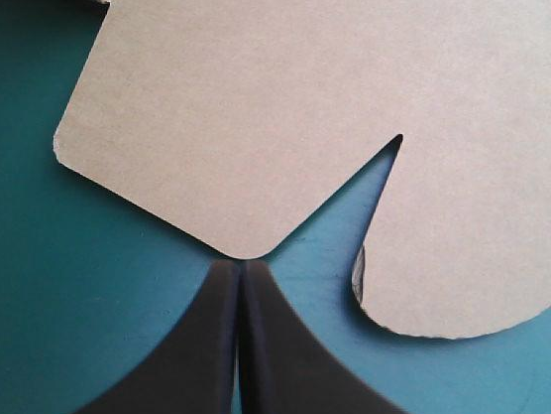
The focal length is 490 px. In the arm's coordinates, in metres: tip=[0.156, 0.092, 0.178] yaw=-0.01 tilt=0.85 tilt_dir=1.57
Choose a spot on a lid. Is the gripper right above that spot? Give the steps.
Lid: at (313, 81)
Going straight down, the gripper lands at: (234, 349)
Error right in the image ≈ 0.041 m
Error up in the image ≈ 0.135 m
Image right, in the arm's axes = (cos(yaw), sin(yaw)) = (cos(-0.01), sin(-0.01)) = (1.000, -0.010)
Image up, in the arm's axes = (-sin(yaw), cos(yaw)) = (0.010, 1.000)
Move = error right · image right + error up · image up = 0.041 · (1.000, -0.010) + 0.135 · (0.010, 1.000) = (0.042, 0.135) m
Target = tip + move = (0.156, 0.092) + (0.042, 0.135) = (0.198, 0.227) m
Length of the move = √(0.042² + 0.135²) = 0.141 m
Lined up (within 0.02 m)? 0.141 ≥ 0.02, so no
